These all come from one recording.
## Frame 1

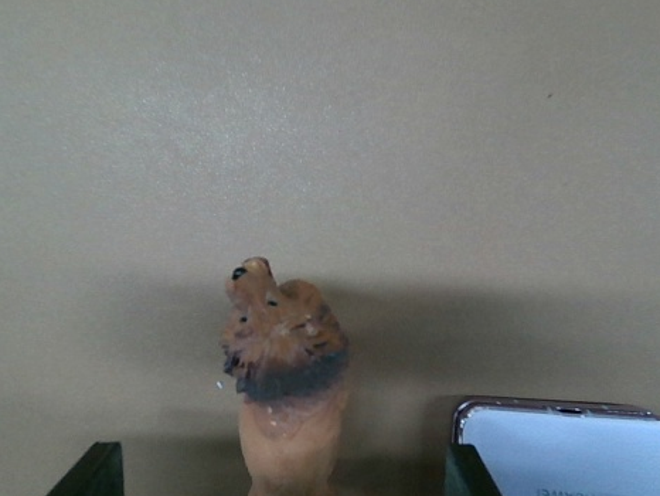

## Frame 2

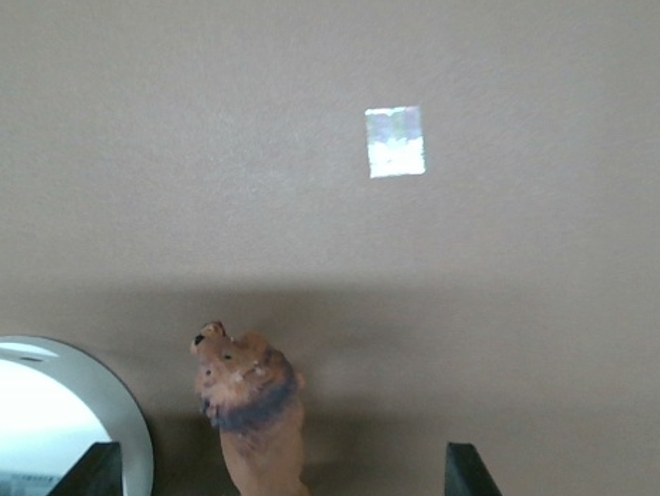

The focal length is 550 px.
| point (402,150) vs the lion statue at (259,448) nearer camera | The lion statue at (259,448). |
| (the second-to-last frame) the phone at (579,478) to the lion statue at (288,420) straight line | 0.113 m. |
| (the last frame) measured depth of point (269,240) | 0.245 m. |
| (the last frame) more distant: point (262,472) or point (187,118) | Point (187,118). |
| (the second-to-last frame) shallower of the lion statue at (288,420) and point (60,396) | The lion statue at (288,420). |
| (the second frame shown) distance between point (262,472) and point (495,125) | 0.175 m. |
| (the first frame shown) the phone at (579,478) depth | 0.190 m. |
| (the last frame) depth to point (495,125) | 0.248 m. |
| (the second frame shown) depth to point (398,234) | 0.248 m. |
